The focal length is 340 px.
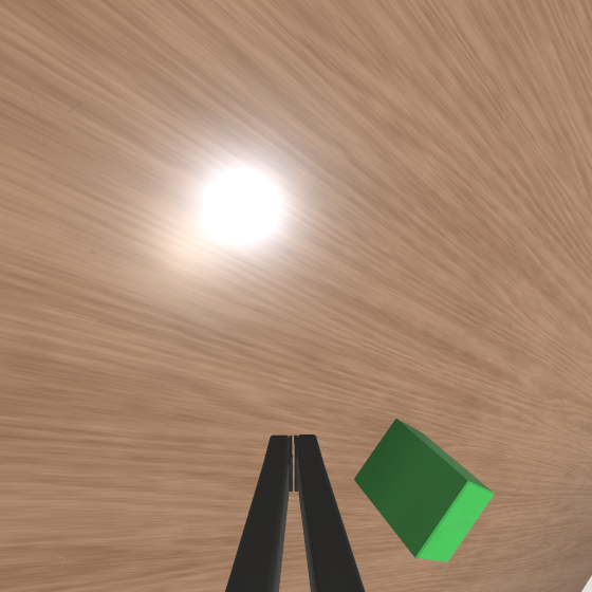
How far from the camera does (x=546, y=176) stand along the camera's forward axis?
247 millimetres

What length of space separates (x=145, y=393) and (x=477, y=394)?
0.896ft

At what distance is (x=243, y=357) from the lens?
177 millimetres

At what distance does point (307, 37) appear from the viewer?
0.14 m

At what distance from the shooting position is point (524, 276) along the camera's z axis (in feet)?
0.90

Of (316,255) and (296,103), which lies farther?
(316,255)

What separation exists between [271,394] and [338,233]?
0.10 m

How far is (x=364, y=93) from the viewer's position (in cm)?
16.3

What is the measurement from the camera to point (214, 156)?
0.463 ft

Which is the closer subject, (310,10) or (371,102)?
(310,10)

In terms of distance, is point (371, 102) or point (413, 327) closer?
point (371, 102)

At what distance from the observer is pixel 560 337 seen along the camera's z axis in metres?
0.34

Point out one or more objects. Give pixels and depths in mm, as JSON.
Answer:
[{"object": "block", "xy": [422, 492], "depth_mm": 215}]

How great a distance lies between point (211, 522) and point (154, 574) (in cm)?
4.1

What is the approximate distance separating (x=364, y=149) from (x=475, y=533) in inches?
17.65

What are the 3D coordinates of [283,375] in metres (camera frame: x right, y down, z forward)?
(-0.007, 0.046, 0.193)

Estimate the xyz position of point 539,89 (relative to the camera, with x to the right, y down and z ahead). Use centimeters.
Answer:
(15.7, -13.3, 21.6)

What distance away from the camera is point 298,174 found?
0.16 meters
